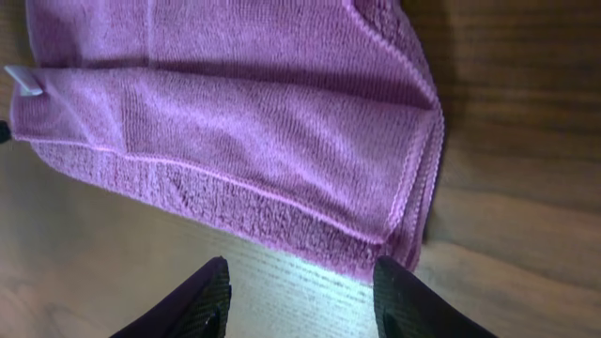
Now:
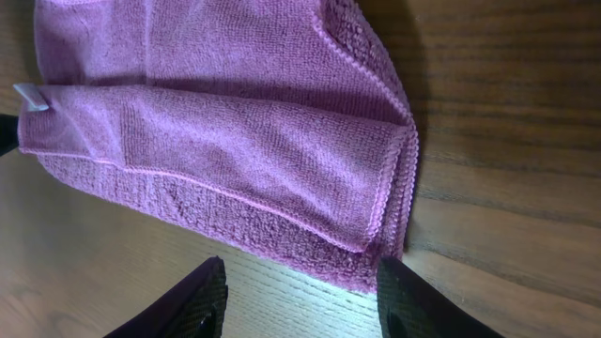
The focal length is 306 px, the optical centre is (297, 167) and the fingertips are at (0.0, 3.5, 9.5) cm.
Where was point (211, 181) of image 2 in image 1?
[219, 169]
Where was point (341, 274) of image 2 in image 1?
[359, 266]
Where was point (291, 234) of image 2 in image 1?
[304, 224]
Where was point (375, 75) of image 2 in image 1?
[403, 55]
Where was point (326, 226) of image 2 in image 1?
[343, 217]
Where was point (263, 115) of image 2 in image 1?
[278, 99]
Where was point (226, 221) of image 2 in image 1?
[234, 211]
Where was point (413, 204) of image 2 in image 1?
[435, 193]
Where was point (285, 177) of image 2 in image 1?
[300, 165]
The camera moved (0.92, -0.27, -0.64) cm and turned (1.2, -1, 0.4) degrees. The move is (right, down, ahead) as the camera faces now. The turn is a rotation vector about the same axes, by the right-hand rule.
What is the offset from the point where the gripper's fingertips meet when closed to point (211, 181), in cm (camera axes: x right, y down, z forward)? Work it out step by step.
Same point in image 1: (219, 169)
Lens distortion: small
With the camera's turn undone = (219, 169) rotated by (-1.2, 1, -0.4) degrees = (225, 176)
Parallax in x = 225 − 211 = 14 px
Pixels from centre = 225 − 297 = -72 px
Depth = (focal length × move right − pixels from centre × move ahead) ÷ parallax = (306 × 0.92 − (-72) × (-0.64)) ÷ 14 = (281.52 − 46.08) ÷ 14 = 235.44 ÷ 14 = 16.8 cm
Right of the camera = (x − centre x) × depth ÷ focal length = (211 − 297) × 16.8 ÷ 306 = -4.7 cm
Down from the camera = (y − centre y) × depth ÷ focal length = (181 − 167) × 16.8 ÷ 306 = 0.8 cm
Offset = (right, down, depth) − fingertips = (-4.7, 0.8, 16.8) − (0.0, 3.5, 9.5) = (-4.7, -2.7, 7.3) cm
Is that point where the fingertips would close? no
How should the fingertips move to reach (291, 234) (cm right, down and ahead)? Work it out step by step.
Same point in image 1: (304, 224)
Lens distortion: small
With the camera's turn undone = (304, 224) rotated by (-1.2, 1, -0.4) degrees = (310, 231)
Parallax in x = 310 − 291 = 19 px
Pixels from centre = 310 − 297 = 13 px
Depth = (focal length × move right − pixels from centre × move ahead) ÷ parallax = (306 × 0.92 − 13 × (-0.64)) ÷ 19 = (281.52 − (-8.32)) ÷ 19 = 289.84 ÷ 19 = 15.3 cm
Right of the camera = (x − centre x) × depth ÷ focal length = (291 − 297) × 15.3 ÷ 306 = -0.3 cm
Down from the camera = (y − centre y) × depth ÷ focal length = (234 − 167) × 15.3 ÷ 306 = 3.4 cm
Offset = (right, down, depth) − fingertips = (-0.3, 3.4, 15.3) − (0.0, 3.5, 9.5) = (-0.3, -0.1, 5.8) cm
Is that point where the fingertips would close? no
